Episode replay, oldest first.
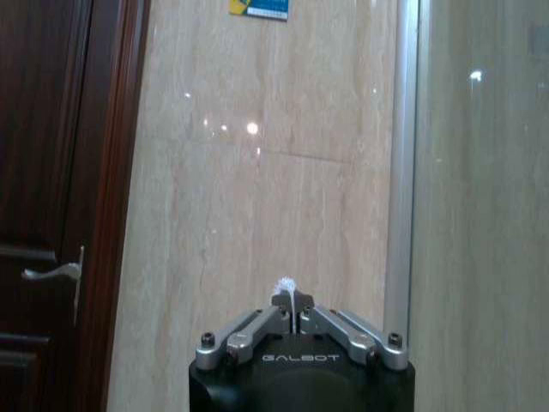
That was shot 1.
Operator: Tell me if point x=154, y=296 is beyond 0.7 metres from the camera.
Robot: No
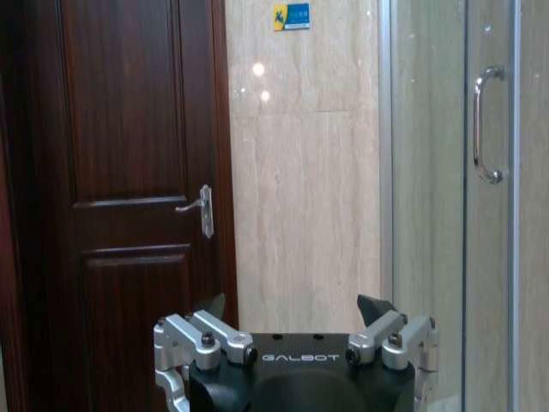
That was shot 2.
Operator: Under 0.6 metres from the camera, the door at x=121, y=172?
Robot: No
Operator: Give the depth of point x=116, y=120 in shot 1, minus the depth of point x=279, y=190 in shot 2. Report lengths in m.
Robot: -0.423 metres
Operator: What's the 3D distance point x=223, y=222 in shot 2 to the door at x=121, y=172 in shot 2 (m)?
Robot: 0.442 metres
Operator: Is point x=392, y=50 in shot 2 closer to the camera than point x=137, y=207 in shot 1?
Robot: No
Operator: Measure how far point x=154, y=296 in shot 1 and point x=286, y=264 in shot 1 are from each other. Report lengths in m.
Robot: 0.253 metres
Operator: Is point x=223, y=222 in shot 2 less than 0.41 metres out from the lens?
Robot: No
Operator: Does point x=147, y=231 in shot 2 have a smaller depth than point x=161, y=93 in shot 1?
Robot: No
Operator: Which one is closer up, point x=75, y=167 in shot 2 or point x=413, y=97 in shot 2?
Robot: Point x=413, y=97 in shot 2
